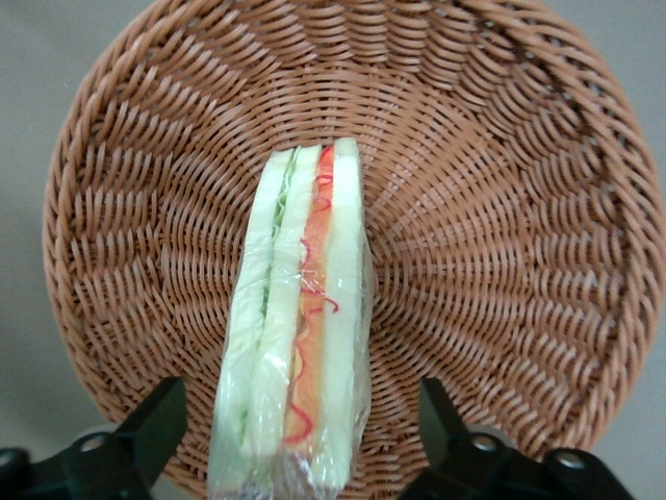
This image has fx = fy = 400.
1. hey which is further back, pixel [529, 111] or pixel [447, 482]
pixel [529, 111]
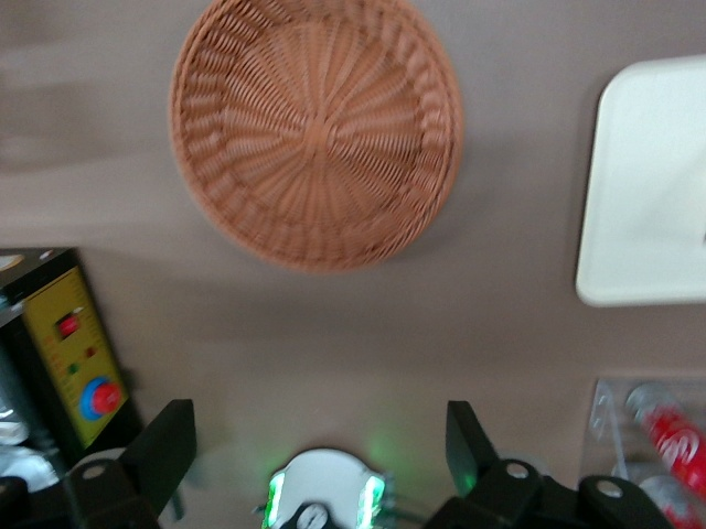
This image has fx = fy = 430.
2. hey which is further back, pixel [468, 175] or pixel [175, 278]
pixel [175, 278]
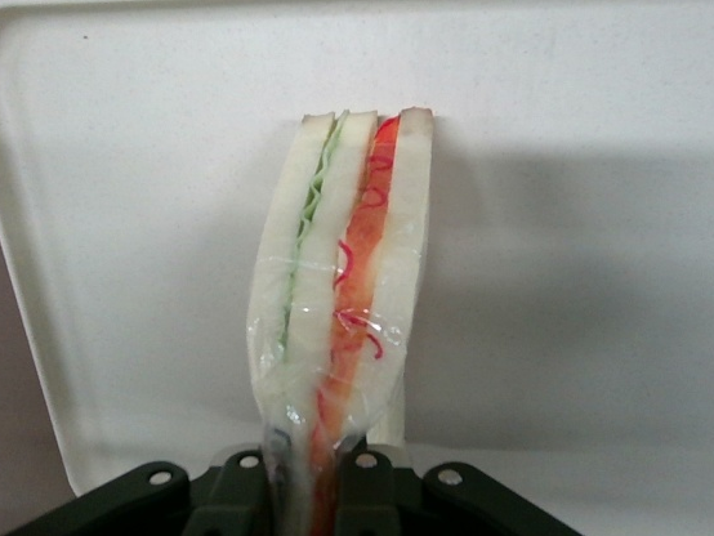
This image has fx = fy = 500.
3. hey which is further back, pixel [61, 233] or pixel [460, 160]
pixel [61, 233]
